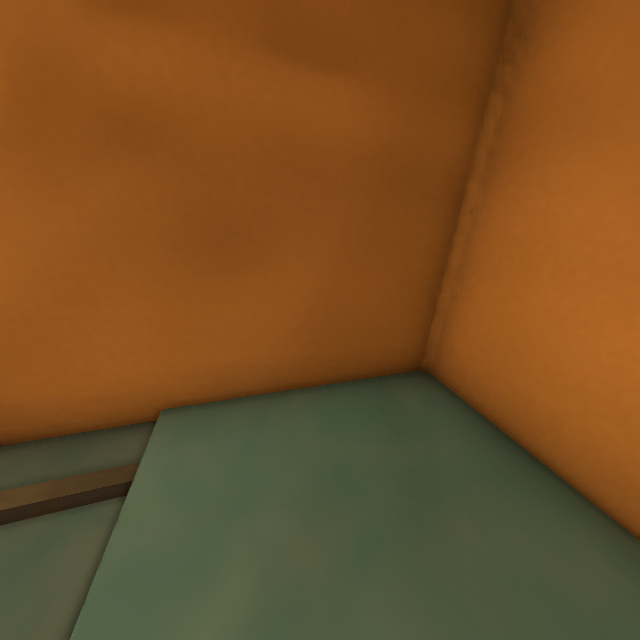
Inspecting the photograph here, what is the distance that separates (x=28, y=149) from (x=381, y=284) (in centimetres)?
22.6

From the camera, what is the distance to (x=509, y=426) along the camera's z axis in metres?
0.185

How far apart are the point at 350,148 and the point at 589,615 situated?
265mm

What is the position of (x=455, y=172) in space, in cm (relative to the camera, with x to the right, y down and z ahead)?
(11.0, -11.9, 19.2)

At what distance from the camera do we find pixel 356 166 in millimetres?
168

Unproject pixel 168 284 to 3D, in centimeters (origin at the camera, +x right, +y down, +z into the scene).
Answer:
(-10.1, -2.4, 15.9)

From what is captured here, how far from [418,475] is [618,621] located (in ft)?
0.278

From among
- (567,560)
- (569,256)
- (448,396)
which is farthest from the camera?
(448,396)

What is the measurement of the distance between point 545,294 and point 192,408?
27.2 centimetres

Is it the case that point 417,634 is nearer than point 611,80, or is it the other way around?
point 417,634

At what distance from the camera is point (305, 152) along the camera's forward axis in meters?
0.155

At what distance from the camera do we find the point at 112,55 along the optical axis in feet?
0.377

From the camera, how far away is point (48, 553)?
0.376 feet

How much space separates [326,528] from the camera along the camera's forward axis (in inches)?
4.82

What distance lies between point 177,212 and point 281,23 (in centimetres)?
11.7

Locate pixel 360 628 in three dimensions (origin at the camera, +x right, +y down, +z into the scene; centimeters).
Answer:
(1.6, 12.0, 9.2)

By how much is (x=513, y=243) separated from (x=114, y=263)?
0.890ft

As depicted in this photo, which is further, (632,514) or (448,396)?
(448,396)

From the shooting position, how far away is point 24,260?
0.133 meters

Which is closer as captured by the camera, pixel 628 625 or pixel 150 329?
pixel 628 625

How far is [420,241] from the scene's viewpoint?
0.676ft

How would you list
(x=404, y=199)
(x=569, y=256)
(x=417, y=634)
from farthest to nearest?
1. (x=404, y=199)
2. (x=569, y=256)
3. (x=417, y=634)

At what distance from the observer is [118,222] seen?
139mm
